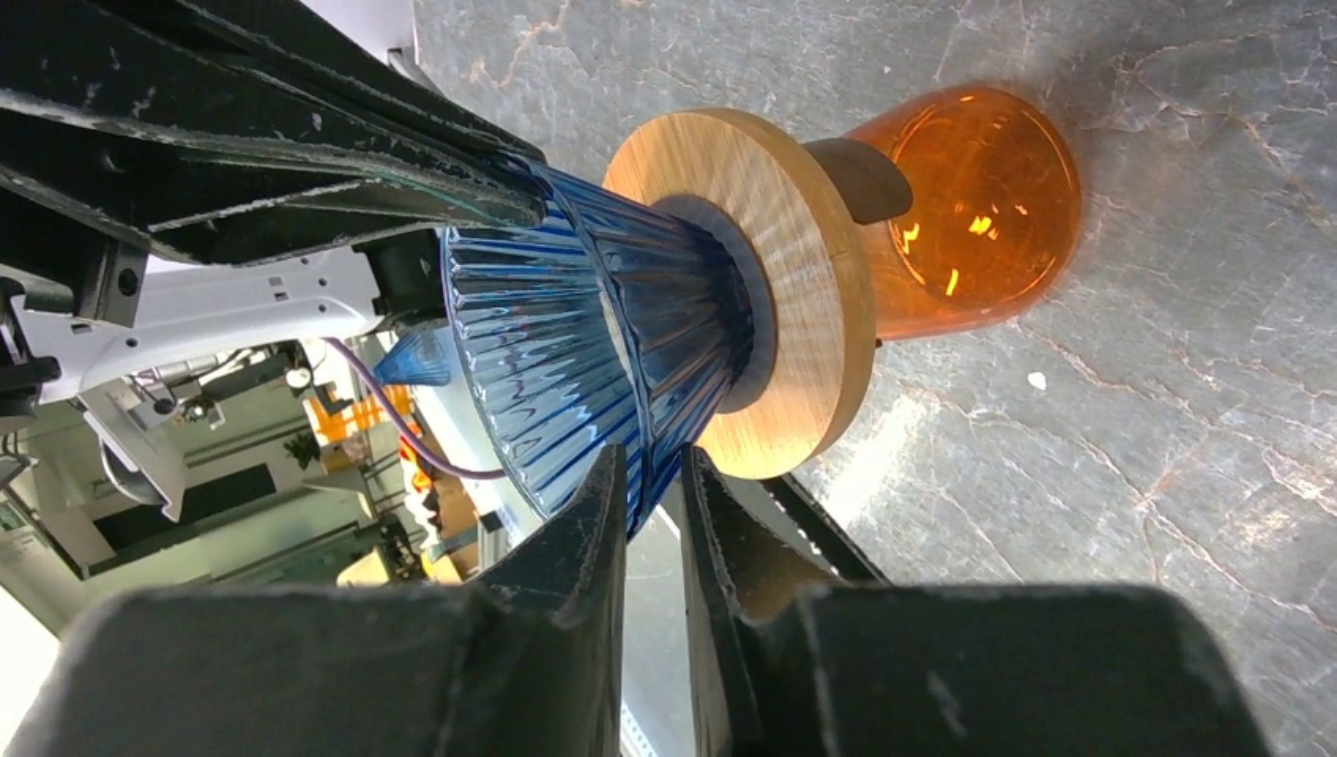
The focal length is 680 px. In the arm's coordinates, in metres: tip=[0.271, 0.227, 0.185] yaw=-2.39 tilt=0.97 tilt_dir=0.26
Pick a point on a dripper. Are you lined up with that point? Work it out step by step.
Dripper: pixel (584, 349)
Spot straight below the gripper: (776, 406)
Error right in the picture: about -0.057 m
Error up in the picture: about 0.000 m
Picture right, in the arm's axes = (cos(yaw), sin(yaw)) = (cos(-2.39), sin(-2.39)) = (-0.731, -0.683)
Picture up, in the arm's axes = (-sin(yaw), cos(yaw)) = (0.683, -0.731)
Move = error right * picture right + error up * picture up = -0.057 * (-0.731, -0.683) + 0.000 * (0.683, -0.731) = (0.042, 0.039) m
Goal = tip + move = (0.271, 0.227) + (0.042, 0.039) = (0.313, 0.266) m
Distance to move = sqrt(0.042^2 + 0.039^2) = 0.057 m
Lined up (within 0.02 m)? 0.057 >= 0.02, so no
